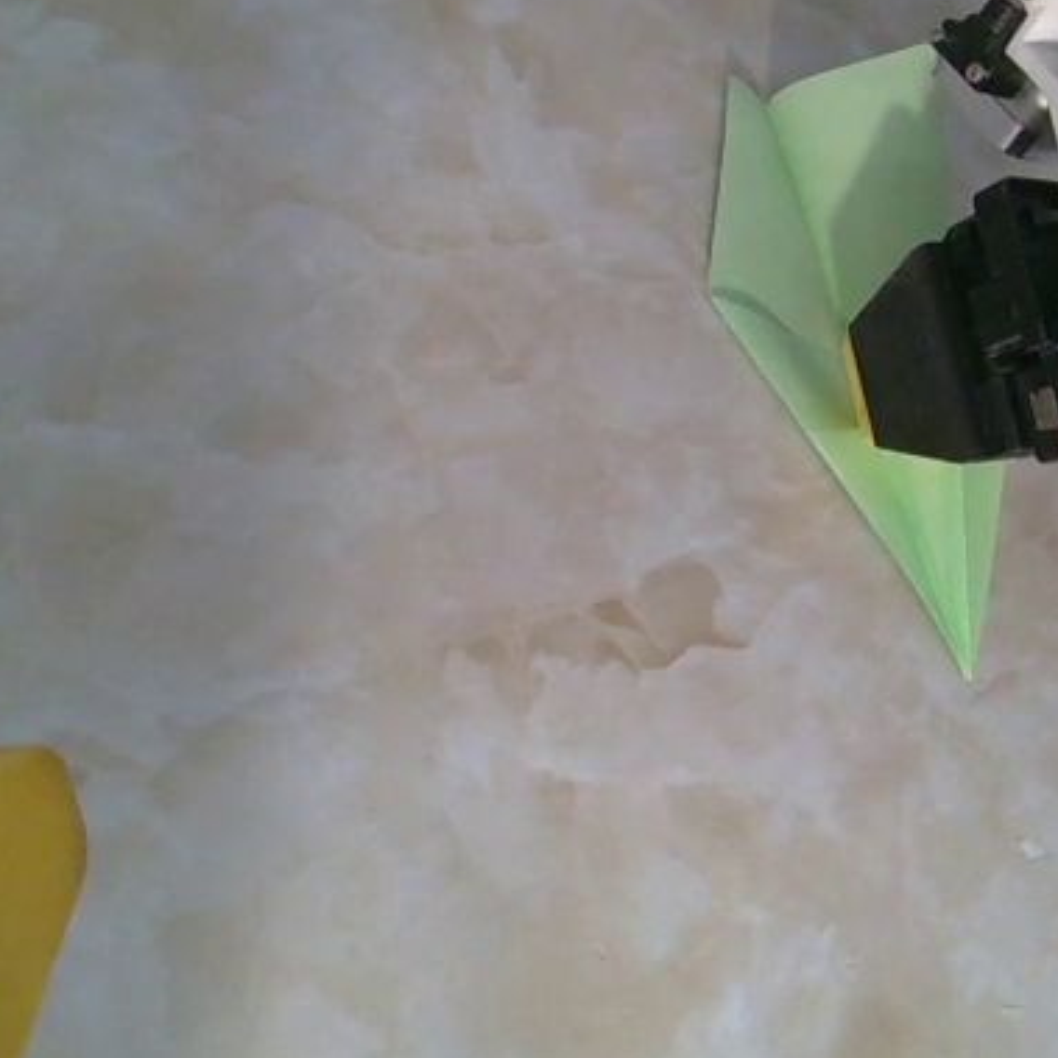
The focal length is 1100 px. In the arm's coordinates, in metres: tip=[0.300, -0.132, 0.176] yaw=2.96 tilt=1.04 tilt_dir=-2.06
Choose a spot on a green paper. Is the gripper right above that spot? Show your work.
Green paper: at (836, 166)
Where the gripper would land: (249, 929)
Error right in the image ~ 0.150 m
Error up in the image ~ 0.239 m
Image right, in the arm's axes = (cos(yaw), sin(yaw)) = (cos(2.96), sin(2.96)) = (-0.984, 0.181)
Image up, in the arm's axes = (-sin(yaw), cos(yaw)) = (-0.181, -0.984)
Move = error right * image right + error up * image up = 0.150 * (-0.984, 0.181) + 0.239 * (-0.181, -0.984) = (-0.191, -0.208) m
Target = tip + move = (0.300, -0.132) + (-0.191, -0.208) = (0.109, -0.340) m
Distance to move = sqrt((-0.191)**2 + (-0.208)**2) = 0.282 m
Lined up (within 0.02 m)? 0.282 >= 0.02, so no
